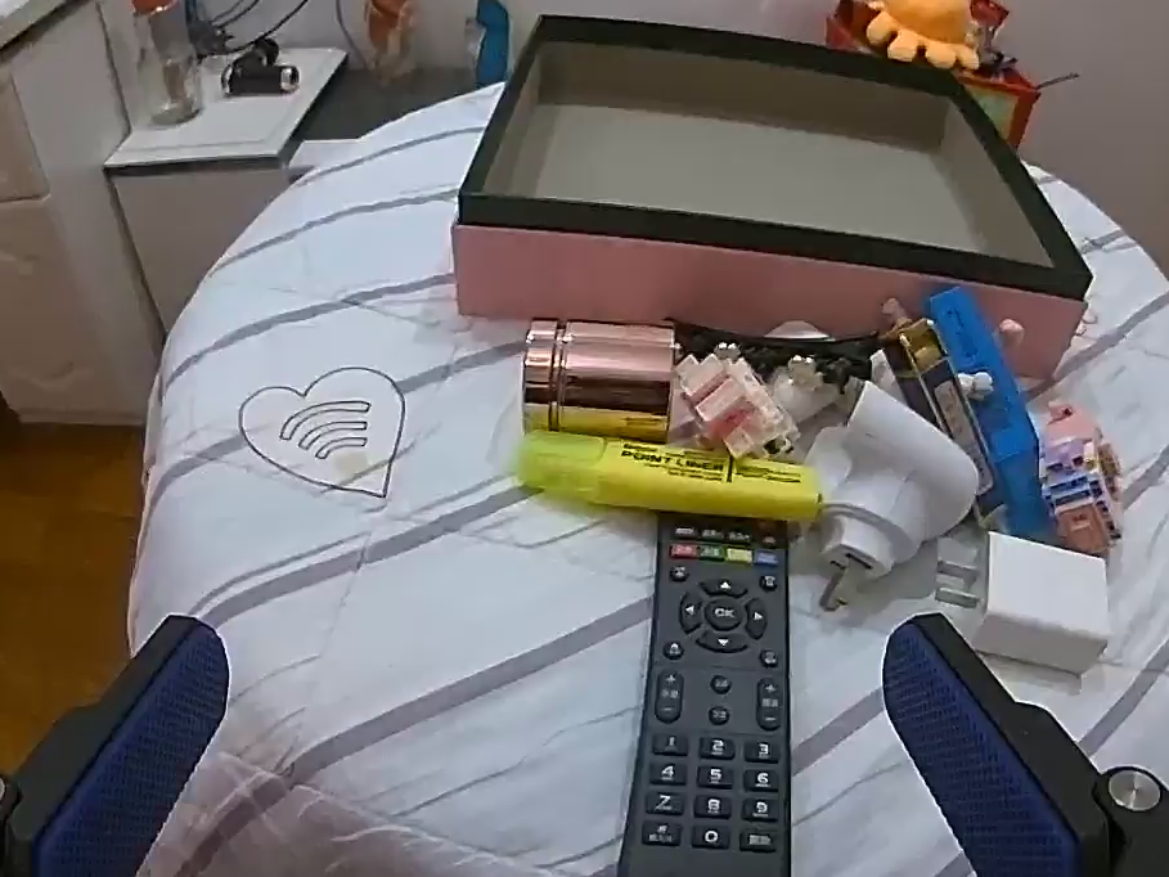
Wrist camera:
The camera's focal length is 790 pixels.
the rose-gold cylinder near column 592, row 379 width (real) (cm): 5
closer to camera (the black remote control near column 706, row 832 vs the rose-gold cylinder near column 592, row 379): black remote control
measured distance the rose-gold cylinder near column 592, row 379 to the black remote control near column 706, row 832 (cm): 15
